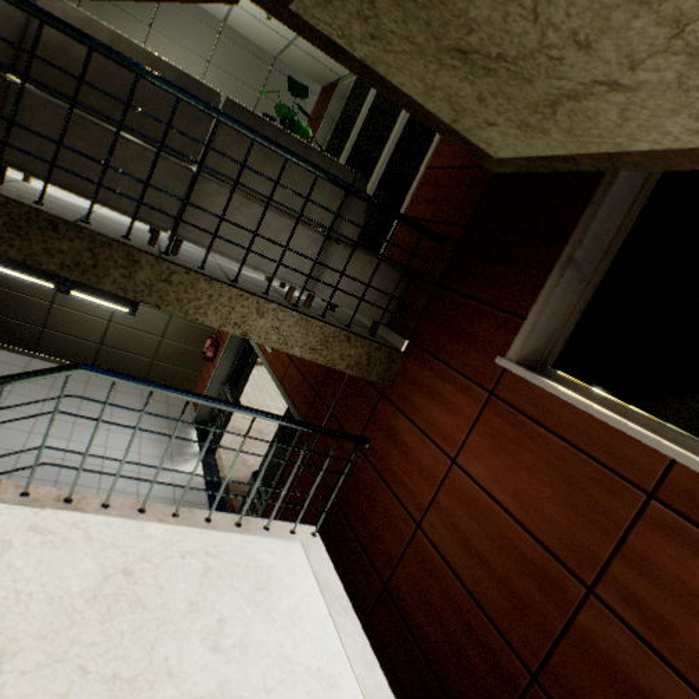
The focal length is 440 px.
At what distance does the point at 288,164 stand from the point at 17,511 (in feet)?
9.34

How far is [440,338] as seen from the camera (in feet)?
11.1

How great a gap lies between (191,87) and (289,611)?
3.44m

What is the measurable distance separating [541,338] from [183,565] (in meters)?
2.68

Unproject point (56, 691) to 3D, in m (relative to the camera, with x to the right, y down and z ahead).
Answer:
(-1.28, 1.49, 1.91)

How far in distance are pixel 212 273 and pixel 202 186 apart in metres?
0.58

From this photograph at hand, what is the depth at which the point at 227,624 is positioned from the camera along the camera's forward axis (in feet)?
8.64

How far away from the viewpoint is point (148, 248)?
9.18 ft

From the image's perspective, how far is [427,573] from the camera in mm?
2822

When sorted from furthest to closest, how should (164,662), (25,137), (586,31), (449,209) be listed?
(449,209) > (25,137) > (164,662) > (586,31)

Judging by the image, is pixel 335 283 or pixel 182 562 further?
pixel 335 283

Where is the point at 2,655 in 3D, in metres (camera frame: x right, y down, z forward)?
(-1.55, 1.36, 1.92)

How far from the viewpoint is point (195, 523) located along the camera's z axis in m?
3.29

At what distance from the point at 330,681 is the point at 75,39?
3.90 metres

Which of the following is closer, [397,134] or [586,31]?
[586,31]

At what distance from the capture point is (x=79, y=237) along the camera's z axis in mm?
2408

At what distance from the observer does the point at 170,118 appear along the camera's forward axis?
2.60m

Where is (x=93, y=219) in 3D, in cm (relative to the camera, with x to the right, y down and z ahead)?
(-176, -89, 289)

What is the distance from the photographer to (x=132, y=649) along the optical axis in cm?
223

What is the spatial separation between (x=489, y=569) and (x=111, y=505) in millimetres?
2482

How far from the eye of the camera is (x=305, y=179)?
3.16 meters

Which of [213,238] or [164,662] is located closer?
[164,662]

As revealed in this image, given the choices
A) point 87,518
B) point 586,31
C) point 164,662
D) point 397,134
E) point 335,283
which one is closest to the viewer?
point 586,31
